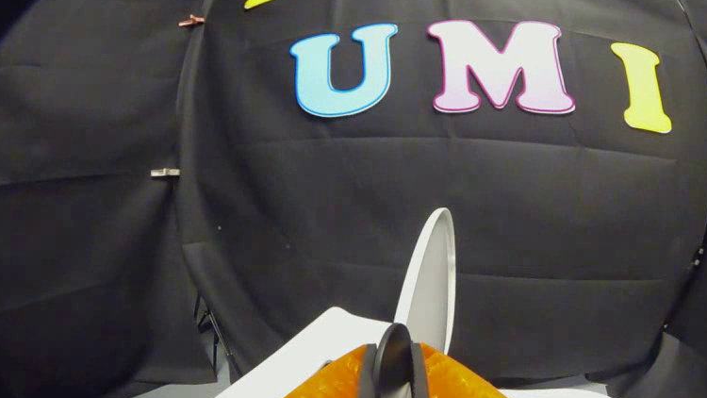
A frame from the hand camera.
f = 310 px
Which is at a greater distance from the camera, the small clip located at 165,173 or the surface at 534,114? The small clip located at 165,173
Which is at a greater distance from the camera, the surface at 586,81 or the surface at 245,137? The surface at 245,137
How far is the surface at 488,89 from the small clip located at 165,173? 111.7 centimeters
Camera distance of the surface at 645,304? 54.7 centimeters
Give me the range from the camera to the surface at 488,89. 66.3 centimeters
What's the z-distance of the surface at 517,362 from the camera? 71.6 centimeters
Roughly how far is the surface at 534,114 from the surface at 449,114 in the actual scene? 21.4 centimeters
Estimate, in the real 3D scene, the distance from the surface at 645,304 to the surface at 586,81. 75.5 centimeters
